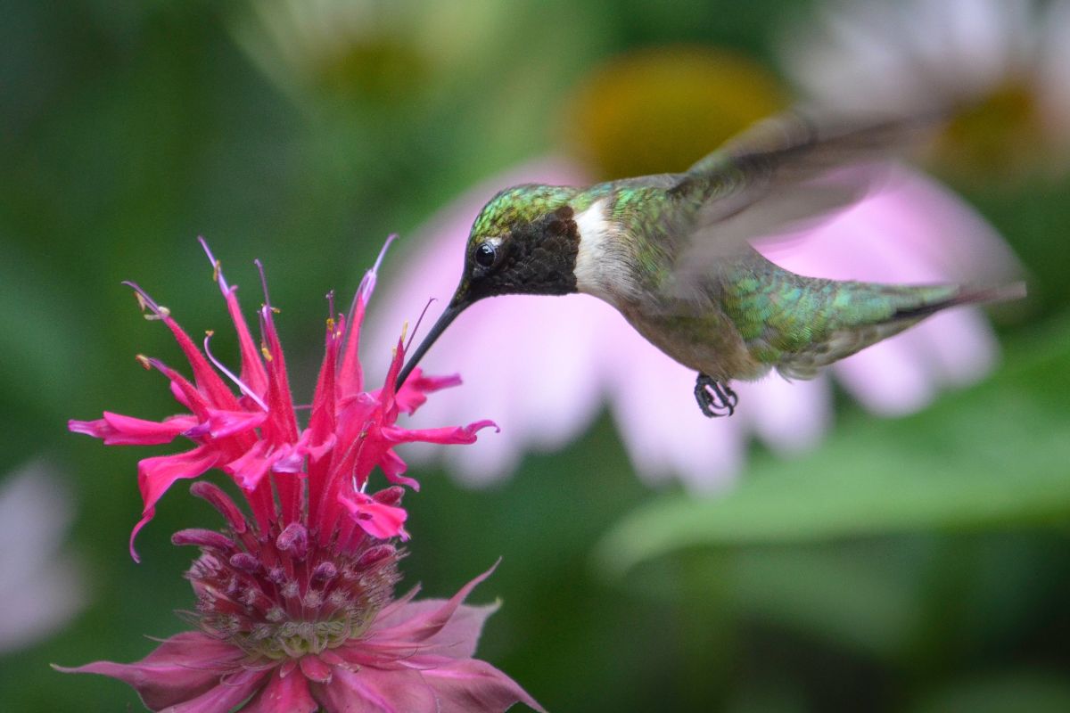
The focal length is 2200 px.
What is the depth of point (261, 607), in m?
0.247
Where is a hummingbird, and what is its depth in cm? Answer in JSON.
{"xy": [710, 253], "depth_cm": 26.0}
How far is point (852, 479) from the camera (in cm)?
36.1
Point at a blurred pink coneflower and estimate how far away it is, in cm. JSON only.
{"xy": [648, 384], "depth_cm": 39.6}
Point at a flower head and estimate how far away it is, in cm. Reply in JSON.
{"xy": [274, 423], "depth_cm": 25.3}
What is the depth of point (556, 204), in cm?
26.0
